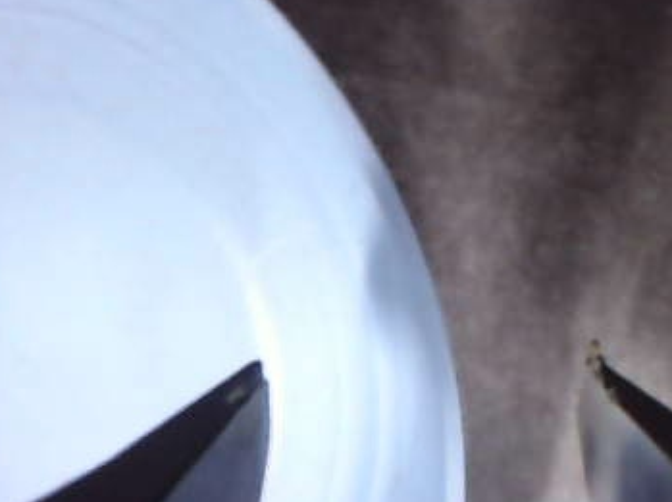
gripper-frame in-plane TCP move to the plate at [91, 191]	6.4 cm left; 1.6 cm up.
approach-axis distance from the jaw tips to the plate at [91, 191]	4.3 cm.
